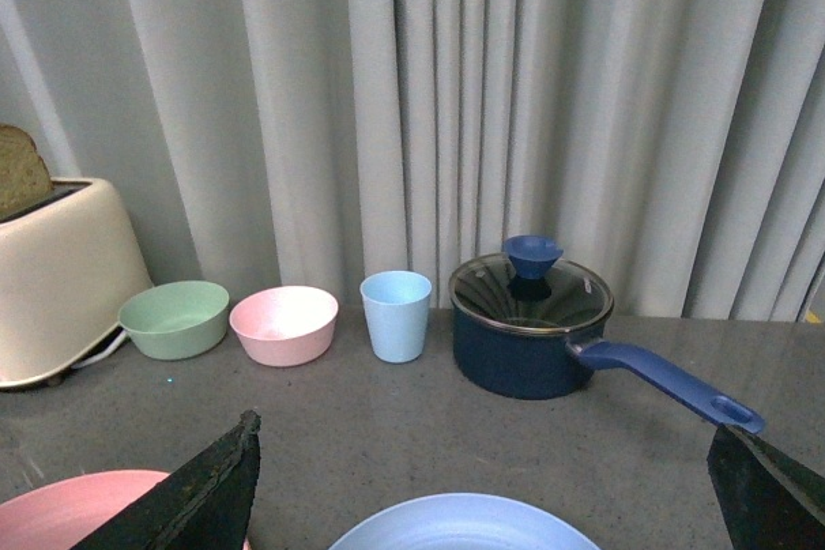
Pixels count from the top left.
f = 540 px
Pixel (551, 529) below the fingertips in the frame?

Yes.

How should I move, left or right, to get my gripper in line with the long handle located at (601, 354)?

Right!

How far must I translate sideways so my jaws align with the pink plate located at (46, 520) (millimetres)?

284 millimetres left, more or less.

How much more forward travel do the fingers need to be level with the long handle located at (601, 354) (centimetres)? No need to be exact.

31 centimetres or so.

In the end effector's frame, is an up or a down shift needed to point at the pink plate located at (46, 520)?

The gripper should go down.

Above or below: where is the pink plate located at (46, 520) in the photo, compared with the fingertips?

The pink plate located at (46, 520) appears below the fingertips in the photo.

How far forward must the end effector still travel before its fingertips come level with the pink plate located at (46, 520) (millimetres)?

Roughly 180 millimetres ahead of the tips.

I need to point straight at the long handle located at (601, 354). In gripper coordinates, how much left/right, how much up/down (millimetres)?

Move 132 millimetres right and 191 millimetres down.

